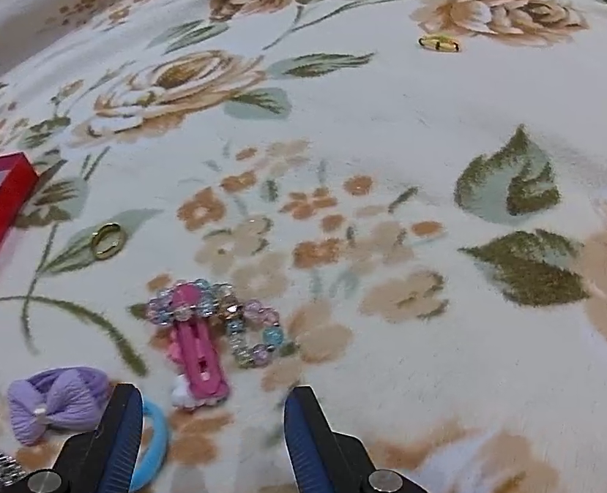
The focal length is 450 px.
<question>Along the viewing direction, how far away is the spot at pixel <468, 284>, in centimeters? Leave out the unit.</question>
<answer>17.0</answer>
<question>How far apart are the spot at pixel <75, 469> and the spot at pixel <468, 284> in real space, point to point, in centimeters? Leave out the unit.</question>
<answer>14.9</answer>
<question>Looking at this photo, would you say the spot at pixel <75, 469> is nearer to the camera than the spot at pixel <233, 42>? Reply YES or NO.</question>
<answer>YES</answer>
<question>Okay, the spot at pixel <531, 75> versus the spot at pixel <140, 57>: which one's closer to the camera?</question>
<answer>spot at pixel <531, 75></answer>
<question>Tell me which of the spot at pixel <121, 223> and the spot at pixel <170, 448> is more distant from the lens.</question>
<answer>spot at pixel <121, 223></answer>
